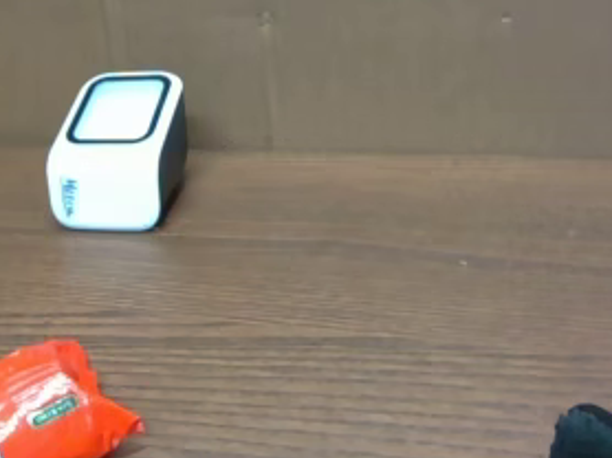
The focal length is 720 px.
Prompt: Ranking the objects by how close they appear to the image's bottom edge, closest first, does the small orange packet at <16, 423> rank above the white barcode scanner?
Response: Yes

Prompt: If something is placed just right of the small orange packet at <16, 423> in the picture, is it on the side of the small orange packet at <16, 423> that faces the white barcode scanner?
Response: Yes

Prompt: Putting the small orange packet at <16, 423> into the spot the white barcode scanner currently occupies means moving it which way in the image, left or right?
Response: Right

Prompt: With y measured upward from the image's bottom edge, which of the white barcode scanner or the small orange packet at <16, 423> comes first when sorting by y ascending?
Response: The small orange packet

Prompt: To stretch a string straight from the camera to one object, which needs the longer string, the white barcode scanner or the small orange packet at <16, 423>?
Response: The white barcode scanner

Prompt: If a photographer sorted just the white barcode scanner and the small orange packet at <16, 423> into near and far layers, would the white barcode scanner go in the background or the foreground?
Response: The background

